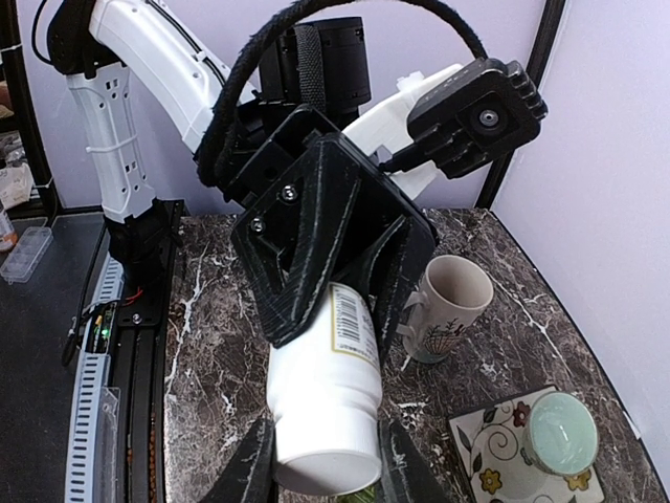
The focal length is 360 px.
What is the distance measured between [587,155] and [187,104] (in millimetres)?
683

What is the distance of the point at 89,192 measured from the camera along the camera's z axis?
62.1 centimetres

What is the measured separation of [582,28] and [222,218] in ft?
2.692

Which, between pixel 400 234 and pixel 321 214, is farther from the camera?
pixel 400 234

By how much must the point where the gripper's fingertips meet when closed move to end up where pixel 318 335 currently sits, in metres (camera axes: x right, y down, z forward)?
(-0.002, -0.029, 0.004)

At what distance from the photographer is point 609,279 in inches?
20.17

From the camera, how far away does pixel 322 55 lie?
189 mm

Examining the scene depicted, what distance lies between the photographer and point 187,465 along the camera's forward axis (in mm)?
338

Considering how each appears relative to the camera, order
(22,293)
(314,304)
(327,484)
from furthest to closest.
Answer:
(22,293) > (314,304) > (327,484)

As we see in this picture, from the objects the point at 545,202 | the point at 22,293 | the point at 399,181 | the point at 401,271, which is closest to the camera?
the point at 401,271

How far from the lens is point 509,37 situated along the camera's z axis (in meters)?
0.580

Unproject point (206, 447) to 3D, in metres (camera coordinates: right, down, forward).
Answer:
(-0.138, 0.227, 0.359)

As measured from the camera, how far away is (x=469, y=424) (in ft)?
1.321

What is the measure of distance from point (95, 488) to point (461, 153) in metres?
0.467

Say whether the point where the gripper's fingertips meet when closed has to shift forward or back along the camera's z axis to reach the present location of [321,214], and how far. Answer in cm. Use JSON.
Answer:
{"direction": "forward", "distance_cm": 2.8}

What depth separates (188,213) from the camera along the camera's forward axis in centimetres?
70.8

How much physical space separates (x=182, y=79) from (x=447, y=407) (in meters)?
0.483

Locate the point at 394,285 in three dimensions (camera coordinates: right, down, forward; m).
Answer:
(0.026, 0.013, 0.135)

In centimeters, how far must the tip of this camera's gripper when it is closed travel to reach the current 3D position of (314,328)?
3.1

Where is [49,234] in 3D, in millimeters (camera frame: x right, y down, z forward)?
(-527, -35, 546)

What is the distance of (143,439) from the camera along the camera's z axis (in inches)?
13.72

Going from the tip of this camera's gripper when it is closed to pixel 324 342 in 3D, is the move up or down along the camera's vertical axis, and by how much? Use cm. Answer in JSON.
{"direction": "up", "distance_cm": 2.8}

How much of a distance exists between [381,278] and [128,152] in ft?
1.188

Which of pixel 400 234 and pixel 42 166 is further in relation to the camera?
pixel 42 166

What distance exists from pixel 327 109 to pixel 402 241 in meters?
0.106

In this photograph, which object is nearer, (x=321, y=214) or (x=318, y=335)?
(x=318, y=335)

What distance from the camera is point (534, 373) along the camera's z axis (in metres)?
0.485
